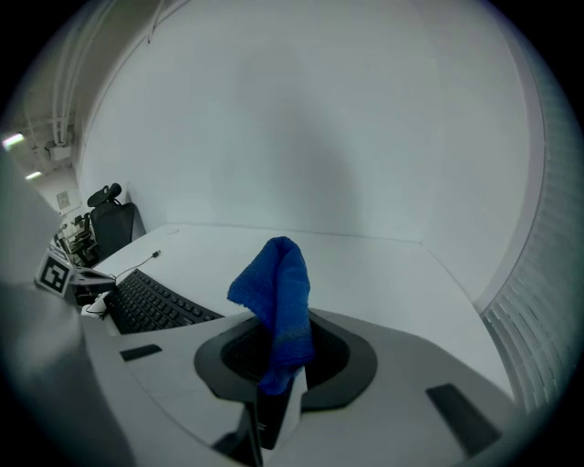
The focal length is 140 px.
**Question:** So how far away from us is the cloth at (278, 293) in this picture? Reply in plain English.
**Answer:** Relative to the camera, the cloth at (278, 293) sits at a depth of 10 centimeters.

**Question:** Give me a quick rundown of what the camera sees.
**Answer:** A gripper is in the foreground with a blue cloth at its jaws, over a mostly bare white desk against a white wall. A black keyboard sits on the left, with a black office chair and some clutter behind it. The view is a fisheye with dark corners.

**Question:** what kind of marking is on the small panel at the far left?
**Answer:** black and white square fiducial-style marker

